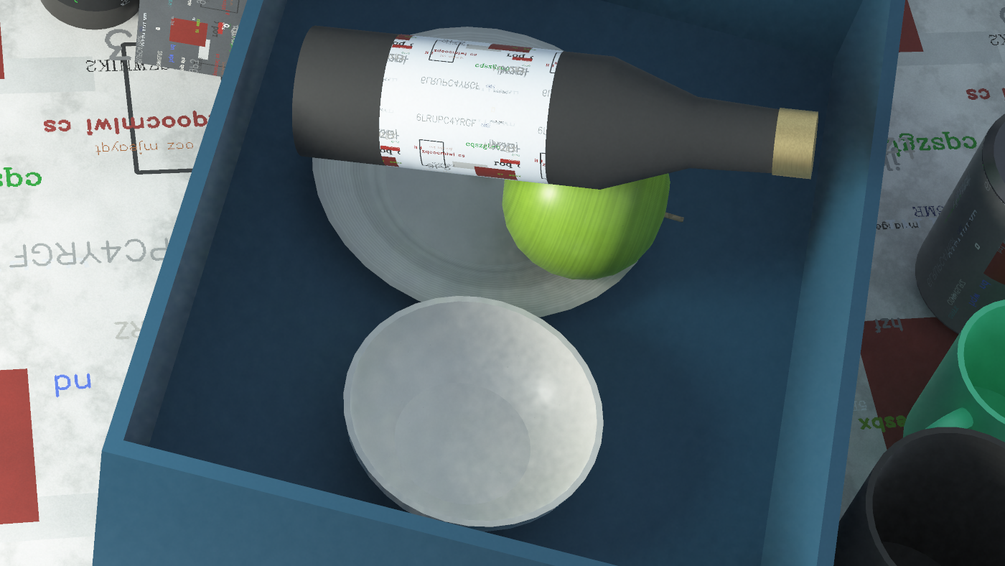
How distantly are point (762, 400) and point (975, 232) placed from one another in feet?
0.425

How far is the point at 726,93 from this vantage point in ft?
4.242

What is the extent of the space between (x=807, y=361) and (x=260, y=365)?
256mm

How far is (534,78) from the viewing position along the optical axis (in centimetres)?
109.3

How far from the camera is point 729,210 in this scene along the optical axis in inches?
49.33

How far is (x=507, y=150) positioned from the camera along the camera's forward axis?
43.17 inches

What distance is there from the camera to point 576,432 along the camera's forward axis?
1.144 m

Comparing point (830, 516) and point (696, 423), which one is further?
point (696, 423)

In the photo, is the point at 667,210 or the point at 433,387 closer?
the point at 433,387

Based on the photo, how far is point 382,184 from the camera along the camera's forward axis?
1219mm

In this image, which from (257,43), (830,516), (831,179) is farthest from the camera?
(831,179)

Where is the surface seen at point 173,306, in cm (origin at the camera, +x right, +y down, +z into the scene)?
(-14.1, 1.0, 106.6)

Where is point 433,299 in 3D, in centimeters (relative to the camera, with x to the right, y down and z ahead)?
(-3.2, 0.8, 115.0)

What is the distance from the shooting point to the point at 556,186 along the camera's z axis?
1142mm

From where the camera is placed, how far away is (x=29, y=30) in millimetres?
1240

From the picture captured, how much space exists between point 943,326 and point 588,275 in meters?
0.196

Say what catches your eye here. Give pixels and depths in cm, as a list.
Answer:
- bowl (472, 412): 116.0 cm

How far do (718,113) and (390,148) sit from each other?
0.481ft
